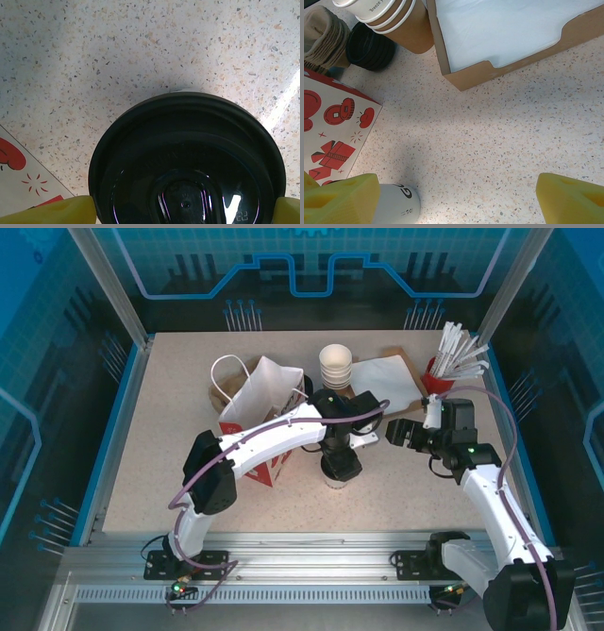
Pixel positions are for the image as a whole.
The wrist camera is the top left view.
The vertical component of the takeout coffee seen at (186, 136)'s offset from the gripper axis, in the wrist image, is 3.2 cm up.
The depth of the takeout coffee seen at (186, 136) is 8.2 cm.
